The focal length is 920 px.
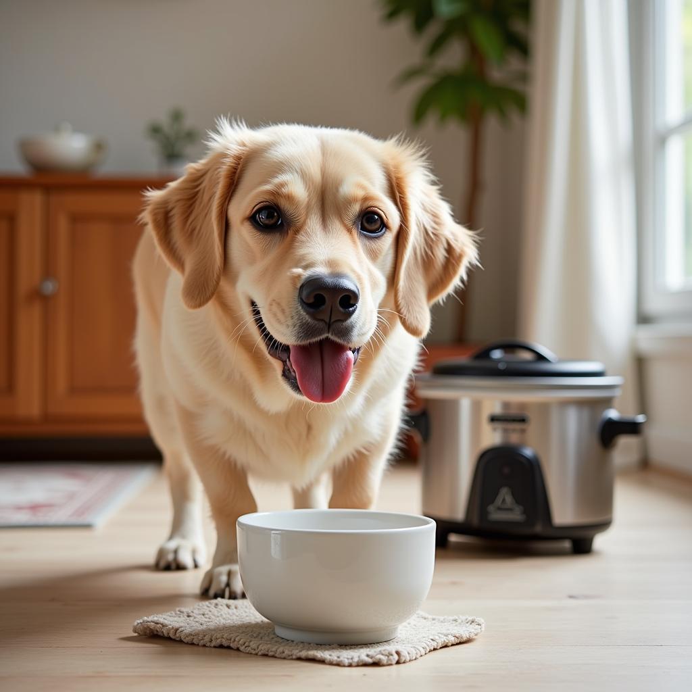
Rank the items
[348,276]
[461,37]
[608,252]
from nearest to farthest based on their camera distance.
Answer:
[348,276] → [608,252] → [461,37]

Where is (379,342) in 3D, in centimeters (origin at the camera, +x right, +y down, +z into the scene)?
(6, -1, 152)

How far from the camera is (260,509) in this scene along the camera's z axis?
2.47m

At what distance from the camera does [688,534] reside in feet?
7.04

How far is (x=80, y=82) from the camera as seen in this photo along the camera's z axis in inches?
175

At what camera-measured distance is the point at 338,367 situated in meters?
1.37

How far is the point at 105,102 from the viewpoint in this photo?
4453 millimetres

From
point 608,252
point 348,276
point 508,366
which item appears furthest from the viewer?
point 608,252

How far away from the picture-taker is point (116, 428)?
372cm

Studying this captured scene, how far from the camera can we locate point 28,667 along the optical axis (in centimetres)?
113

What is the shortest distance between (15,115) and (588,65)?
267 centimetres

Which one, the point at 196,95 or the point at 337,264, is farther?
the point at 196,95

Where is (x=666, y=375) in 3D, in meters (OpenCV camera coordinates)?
(1.19, 0.11, 3.39)

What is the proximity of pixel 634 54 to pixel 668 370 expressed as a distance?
1354mm

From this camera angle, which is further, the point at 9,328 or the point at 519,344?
the point at 9,328

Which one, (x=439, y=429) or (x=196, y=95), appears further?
(x=196, y=95)

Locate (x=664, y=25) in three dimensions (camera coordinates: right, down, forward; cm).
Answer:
(126, -127, 363)

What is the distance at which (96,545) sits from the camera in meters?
2.04

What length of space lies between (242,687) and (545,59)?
3143mm

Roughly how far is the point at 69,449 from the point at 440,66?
2566 mm

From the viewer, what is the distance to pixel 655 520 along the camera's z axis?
2.35m

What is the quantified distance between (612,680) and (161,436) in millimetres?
1106

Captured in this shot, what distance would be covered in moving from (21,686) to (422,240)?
948 millimetres
